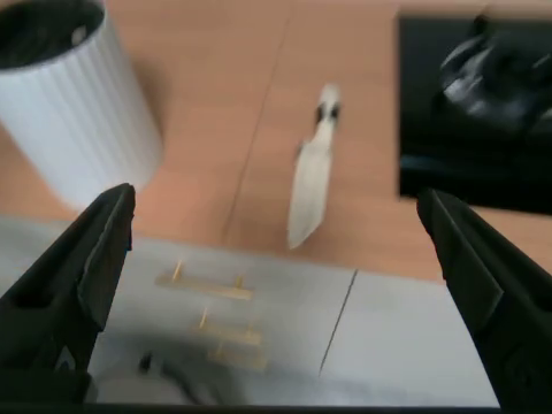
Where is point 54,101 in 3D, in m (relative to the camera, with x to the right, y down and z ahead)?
(-0.207, -0.099, 0.338)

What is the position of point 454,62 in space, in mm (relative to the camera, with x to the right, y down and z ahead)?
(279, -227, 608)

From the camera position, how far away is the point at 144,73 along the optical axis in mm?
614

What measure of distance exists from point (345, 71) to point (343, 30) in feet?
0.374

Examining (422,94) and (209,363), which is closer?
(422,94)

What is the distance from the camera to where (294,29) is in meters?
0.675

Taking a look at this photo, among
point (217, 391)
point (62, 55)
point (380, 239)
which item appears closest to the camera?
point (62, 55)

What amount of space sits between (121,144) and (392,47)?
0.472 meters

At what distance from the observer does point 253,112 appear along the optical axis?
0.563 m

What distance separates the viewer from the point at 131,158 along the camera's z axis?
442 millimetres

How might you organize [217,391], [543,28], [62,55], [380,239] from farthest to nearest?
[217,391]
[543,28]
[380,239]
[62,55]

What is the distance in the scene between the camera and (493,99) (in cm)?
56.3

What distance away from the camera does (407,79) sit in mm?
593

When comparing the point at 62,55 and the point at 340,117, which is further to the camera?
the point at 340,117

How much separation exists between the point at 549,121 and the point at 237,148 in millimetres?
430

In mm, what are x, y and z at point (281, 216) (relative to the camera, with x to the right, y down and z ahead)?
(5, 12, 466)

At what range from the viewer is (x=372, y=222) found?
46.2 cm

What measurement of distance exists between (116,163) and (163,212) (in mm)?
82

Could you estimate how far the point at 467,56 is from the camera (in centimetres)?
61.1

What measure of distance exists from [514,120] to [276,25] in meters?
0.412

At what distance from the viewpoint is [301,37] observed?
663 millimetres

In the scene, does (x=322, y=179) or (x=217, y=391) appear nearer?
(x=322, y=179)

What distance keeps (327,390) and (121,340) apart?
64.6 centimetres
